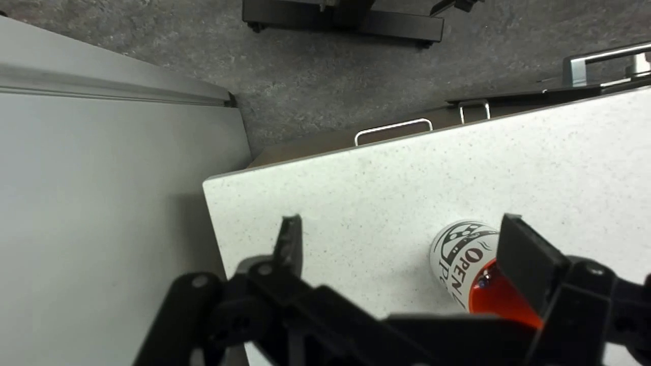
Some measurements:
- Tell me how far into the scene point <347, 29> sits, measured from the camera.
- 113.7 cm
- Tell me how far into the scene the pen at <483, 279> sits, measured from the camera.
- 30.5 cm
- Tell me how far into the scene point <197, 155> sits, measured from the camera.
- 64.8 cm
